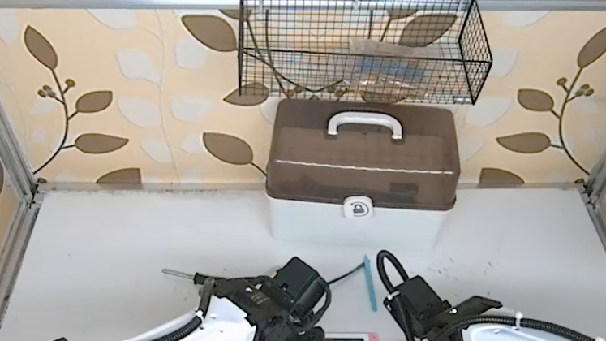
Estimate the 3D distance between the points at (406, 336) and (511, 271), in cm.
44.2
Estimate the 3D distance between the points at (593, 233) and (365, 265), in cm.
45.9
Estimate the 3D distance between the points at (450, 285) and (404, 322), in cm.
35.5
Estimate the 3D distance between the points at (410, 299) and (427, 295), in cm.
2.6
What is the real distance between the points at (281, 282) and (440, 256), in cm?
50.6
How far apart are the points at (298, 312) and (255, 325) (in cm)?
11.6
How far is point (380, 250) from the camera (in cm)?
83.1
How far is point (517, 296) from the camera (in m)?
1.07
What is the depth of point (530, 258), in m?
1.12
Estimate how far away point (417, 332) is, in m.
0.75
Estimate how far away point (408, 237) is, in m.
1.08
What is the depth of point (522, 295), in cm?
107.1
